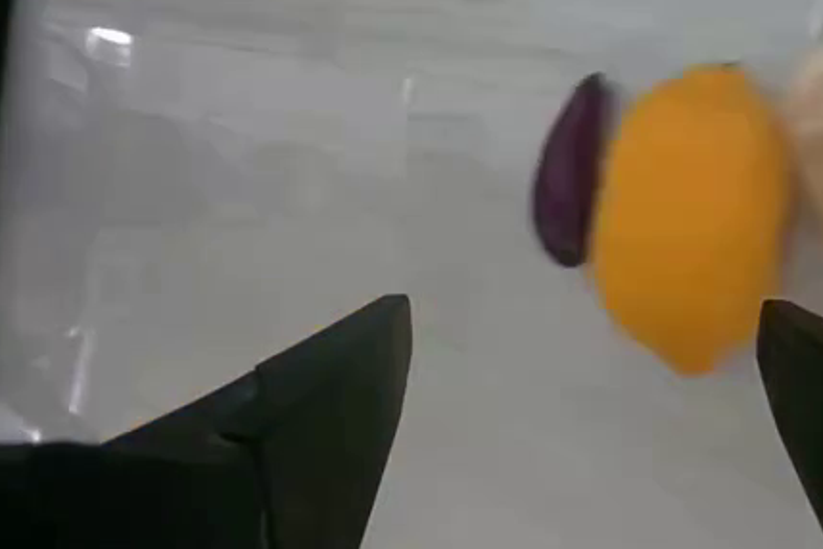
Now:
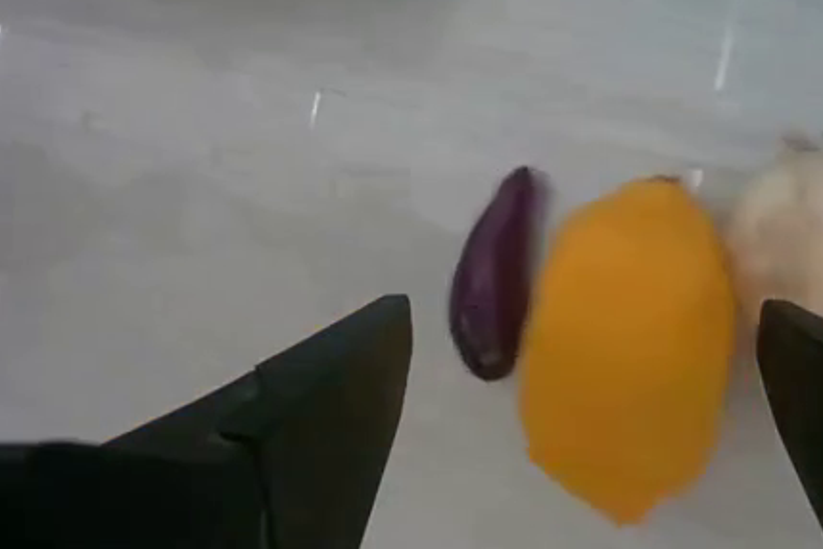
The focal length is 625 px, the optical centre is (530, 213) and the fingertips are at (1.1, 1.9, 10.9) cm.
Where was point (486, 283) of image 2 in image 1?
[564, 179]
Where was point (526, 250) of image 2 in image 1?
[600, 146]
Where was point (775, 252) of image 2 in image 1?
out of view
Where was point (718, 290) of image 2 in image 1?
[771, 155]
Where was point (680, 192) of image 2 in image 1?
[734, 75]
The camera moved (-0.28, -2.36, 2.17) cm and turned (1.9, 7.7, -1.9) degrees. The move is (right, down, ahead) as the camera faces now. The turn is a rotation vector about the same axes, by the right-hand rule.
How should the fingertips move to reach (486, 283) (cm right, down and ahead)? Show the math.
Same point in image 1: (564, 179)
Lens distortion: small
Without the rotation = (564, 179) rotated by (-1.9, -7.7, 1.9) degrees = (481, 199)
Parallax in y = 199 − 283 = -84 px
Pixels from centre = 199 − 213 = -14 px
Depth = (focal length × move down − pixels from centre × move ahead) / parallax = (625 × (-2.36) − (-14) × 2.17) / (-84) = (-1475 − (-30.38)) / (-84) = -1444.62 / (-84) = 17.2 cm
Right of the camera = (x − centre x) × depth / focal length = (486 − 530) × 17.2 / 625 = -1.2 cm
Down from the camera = (y − centre y) × depth / focal length = (283 − 213) × 17.2 / 625 = 1.9 cm
From the fingertips = (right, down, depth) − fingertips = (-1.2, 1.9, 17.2) − (1.1, 1.9, 10.9) = (-2.3, 0.0, 6.3) cm
Between the fingers? no
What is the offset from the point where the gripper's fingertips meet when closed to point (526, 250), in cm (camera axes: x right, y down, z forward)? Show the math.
Same point in image 1: (600, 146)
Lens distortion: small
Without the rotation = (600, 146) rotated by (-1.9, -7.7, 1.9) degrees = (517, 168)
Parallax in y = 168 − 250 = -82 px
Pixels from centre = 168 − 213 = -45 px
Depth = (focal length × move down − pixels from centre × move ahead) / parallax = (625 × (-2.36) − (-45) × 2.17) / (-82) = (-1475 − (-97.65)) / (-82) = -1377.35 / (-82) = 16.8 cm
Right of the camera = (x − centre x) × depth / focal length = (526 − 530) × 16.8 / 625 = -0.1 cm
Down from the camera = (y − centre y) × depth / focal length = (250 − 213) × 16.8 / 625 = 1.0 cm
From the fingertips = (right, down, depth) − fingertips = (-0.1, 1.0, 16.8) − (1.1, 1.9, 10.9) = (-1.2, -0.9, 5.9) cm
Between the fingers? no
